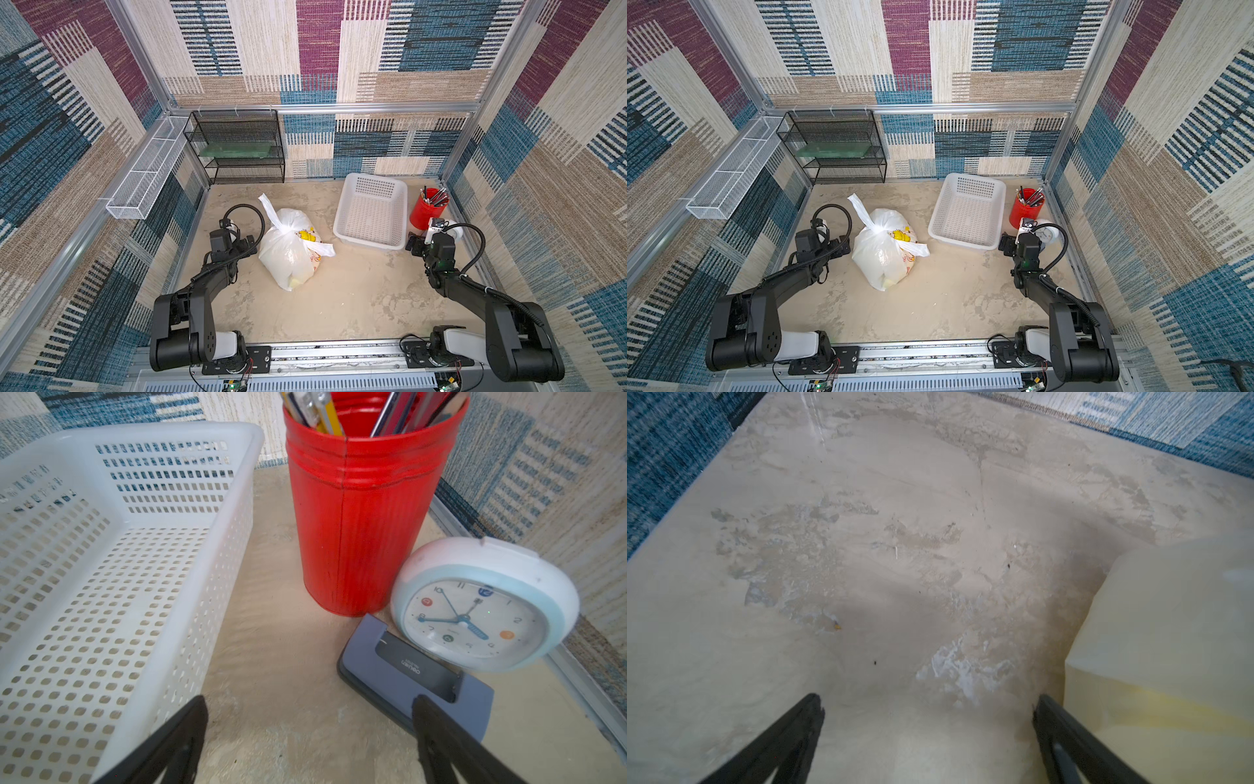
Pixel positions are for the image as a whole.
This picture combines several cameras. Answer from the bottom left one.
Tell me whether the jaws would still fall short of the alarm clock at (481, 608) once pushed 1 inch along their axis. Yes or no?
yes
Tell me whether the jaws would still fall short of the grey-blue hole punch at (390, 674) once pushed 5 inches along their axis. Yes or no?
no
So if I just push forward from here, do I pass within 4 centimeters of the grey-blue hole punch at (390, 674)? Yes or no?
no
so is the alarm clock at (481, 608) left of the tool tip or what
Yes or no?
no
